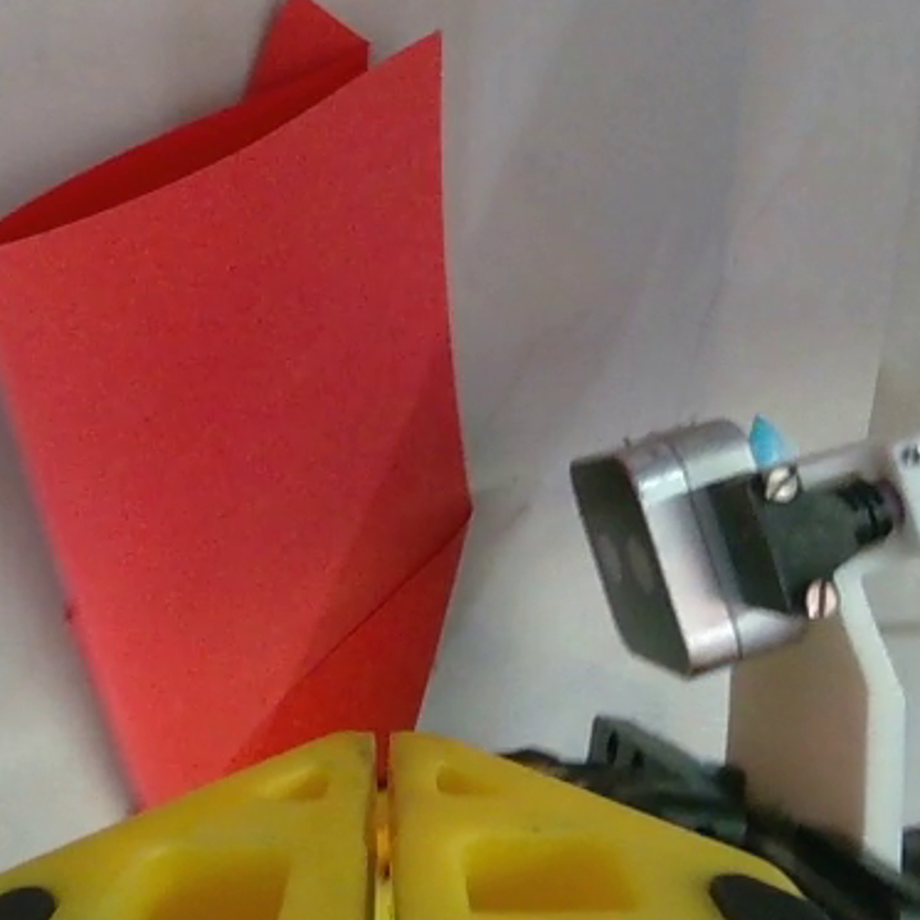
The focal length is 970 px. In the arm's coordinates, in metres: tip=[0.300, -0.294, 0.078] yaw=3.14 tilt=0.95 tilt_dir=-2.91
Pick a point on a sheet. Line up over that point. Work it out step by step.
Sheet: at (233, 447)
Going straight down, the gripper lands at: (17, 619)
Error right in the picture ≈ 0.038 m
Error up in the picture ≈ 0.015 m
Picture right, in the arm's axes = (cos(yaw), sin(yaw)) = (cos(3.14), sin(3.14)) = (-1.000, 0.002)
Picture up, in the arm's axes = (-sin(yaw), cos(yaw)) = (-0.002, -1.000)
Move = error right * picture right + error up * picture up = 0.038 * (-1.000, 0.002) + 0.015 * (-0.002, -1.000) = (-0.038, -0.015) m
New position = tip + move = (0.300, -0.294) + (-0.038, -0.015) = (0.262, -0.309) m
Distance to move = sqrt((-0.038)^2 + (-0.015)^2) = 0.041 m
Lined up before the move (within 0.02 m)? 0.041 >= 0.02, so no
